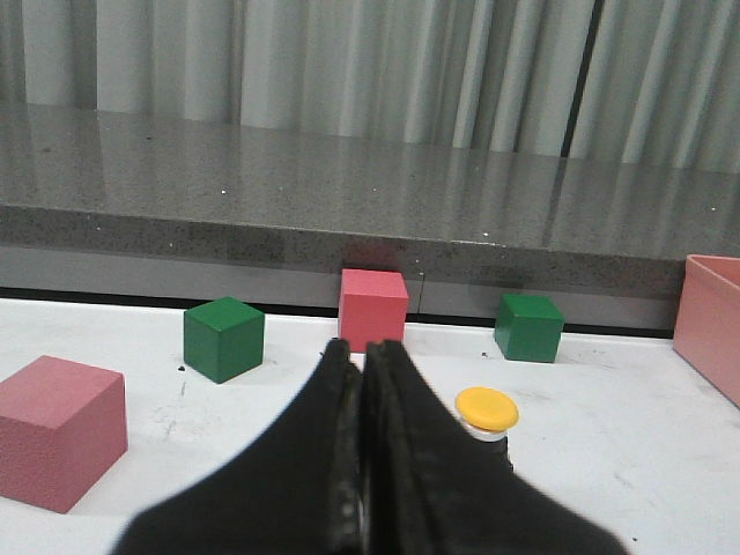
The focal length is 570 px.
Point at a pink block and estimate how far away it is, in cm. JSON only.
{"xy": [56, 428], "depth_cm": 30.7}
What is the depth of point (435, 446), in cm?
7.8
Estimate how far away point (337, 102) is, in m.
1.153
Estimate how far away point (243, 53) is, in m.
1.118
